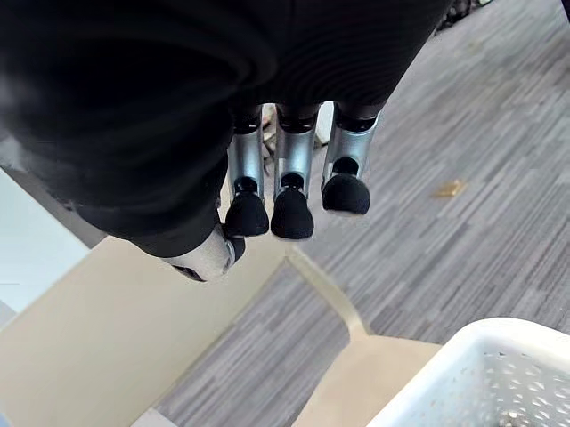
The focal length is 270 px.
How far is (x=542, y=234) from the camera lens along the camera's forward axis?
0.776 metres

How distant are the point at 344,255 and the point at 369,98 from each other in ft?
4.224

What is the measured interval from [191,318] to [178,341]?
0.098 feet

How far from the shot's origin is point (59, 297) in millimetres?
323

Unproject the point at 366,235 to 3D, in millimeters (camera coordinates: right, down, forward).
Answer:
(438, 60, 1334)

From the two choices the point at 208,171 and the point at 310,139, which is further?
the point at 310,139

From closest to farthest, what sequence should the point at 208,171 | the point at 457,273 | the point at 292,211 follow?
the point at 208,171, the point at 292,211, the point at 457,273

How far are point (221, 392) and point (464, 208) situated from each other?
48.02 inches

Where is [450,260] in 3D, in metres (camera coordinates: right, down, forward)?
(0.581, 0.125, 0.912)

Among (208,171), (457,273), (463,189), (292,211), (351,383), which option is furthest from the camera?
(463,189)

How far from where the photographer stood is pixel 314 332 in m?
1.039

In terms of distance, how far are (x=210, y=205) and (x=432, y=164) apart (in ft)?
5.380

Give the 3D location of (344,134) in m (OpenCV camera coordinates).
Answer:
(0.027, -0.037, 0.112)

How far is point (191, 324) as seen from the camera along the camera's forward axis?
0.351m

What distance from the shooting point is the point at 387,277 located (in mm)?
1029

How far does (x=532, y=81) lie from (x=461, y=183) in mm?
872

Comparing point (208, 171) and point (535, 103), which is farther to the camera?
point (535, 103)

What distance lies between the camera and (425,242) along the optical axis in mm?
1044

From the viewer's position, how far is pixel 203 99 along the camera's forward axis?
0.051 m

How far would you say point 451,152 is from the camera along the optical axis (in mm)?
1424

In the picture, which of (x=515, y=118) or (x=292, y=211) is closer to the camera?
(x=292, y=211)

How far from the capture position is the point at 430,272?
0.925 metres

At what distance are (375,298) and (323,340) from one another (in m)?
0.243
